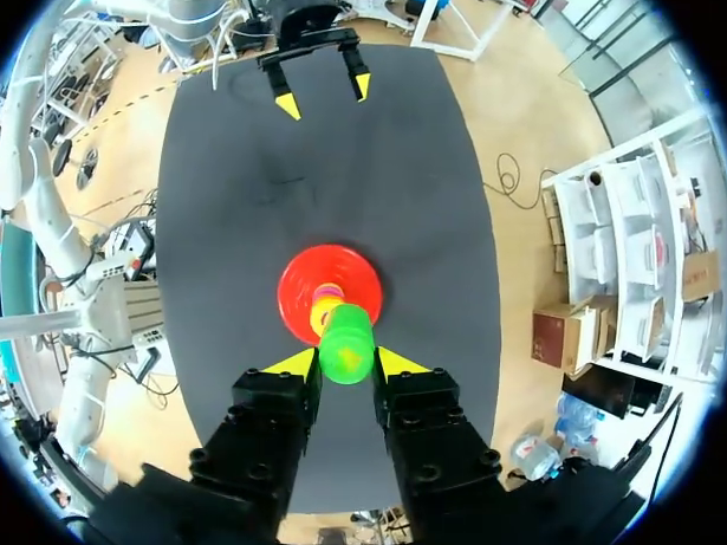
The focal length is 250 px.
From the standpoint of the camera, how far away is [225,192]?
39.5cm

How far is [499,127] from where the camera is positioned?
125.2 cm

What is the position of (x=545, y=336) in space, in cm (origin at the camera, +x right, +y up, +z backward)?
(110.0, -39.8, -118.1)

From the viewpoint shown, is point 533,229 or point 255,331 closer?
point 255,331

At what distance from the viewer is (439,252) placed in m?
0.434

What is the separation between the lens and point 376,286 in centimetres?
40.0

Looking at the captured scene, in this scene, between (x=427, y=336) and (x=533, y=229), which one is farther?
(x=533, y=229)

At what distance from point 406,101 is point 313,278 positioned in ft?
1.317

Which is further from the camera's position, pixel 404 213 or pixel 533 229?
pixel 533 229

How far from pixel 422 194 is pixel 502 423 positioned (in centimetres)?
173.1

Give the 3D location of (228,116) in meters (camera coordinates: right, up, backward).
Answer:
(-0.279, 0.323, -0.390)

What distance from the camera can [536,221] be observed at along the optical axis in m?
1.275

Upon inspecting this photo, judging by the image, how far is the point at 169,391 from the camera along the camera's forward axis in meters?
1.047

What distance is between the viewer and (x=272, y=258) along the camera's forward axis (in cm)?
40.6

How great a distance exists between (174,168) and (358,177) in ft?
1.292

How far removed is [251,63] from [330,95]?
24.0 cm

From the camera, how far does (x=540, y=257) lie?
4.202 feet

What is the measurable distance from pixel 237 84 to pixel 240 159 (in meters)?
0.213

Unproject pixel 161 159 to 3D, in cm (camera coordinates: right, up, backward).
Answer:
(-44.7, 24.7, -37.4)

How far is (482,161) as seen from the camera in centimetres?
124.2

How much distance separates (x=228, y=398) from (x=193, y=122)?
1.961 feet
